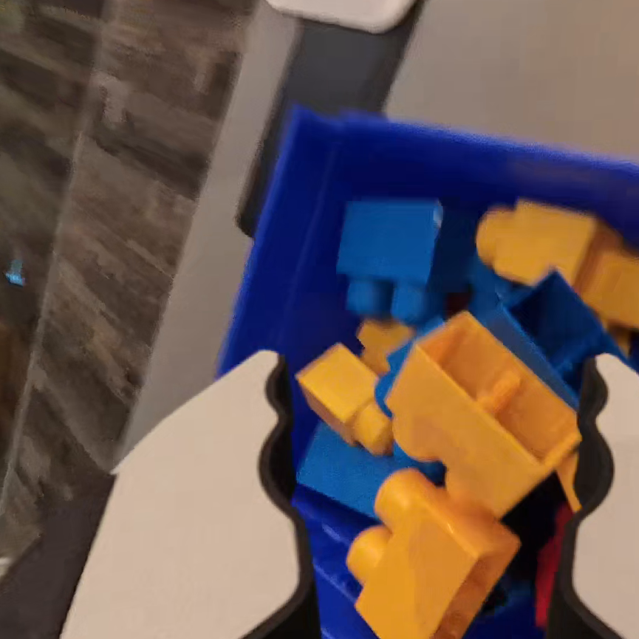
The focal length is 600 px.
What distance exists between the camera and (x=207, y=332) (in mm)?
530

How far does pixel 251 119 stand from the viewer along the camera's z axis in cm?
51.4

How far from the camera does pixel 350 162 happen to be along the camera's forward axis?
0.320 meters

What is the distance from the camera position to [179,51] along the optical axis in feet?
7.220

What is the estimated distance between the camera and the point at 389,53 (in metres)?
0.406

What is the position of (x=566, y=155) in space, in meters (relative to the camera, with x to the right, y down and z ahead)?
(0.081, -0.052, 0.187)

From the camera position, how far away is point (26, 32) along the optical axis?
3337 mm

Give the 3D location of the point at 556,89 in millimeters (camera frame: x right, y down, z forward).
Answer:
(127, -118, 308)

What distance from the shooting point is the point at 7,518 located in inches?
119.20

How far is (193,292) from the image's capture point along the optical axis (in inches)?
21.69

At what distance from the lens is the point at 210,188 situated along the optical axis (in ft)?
1.796
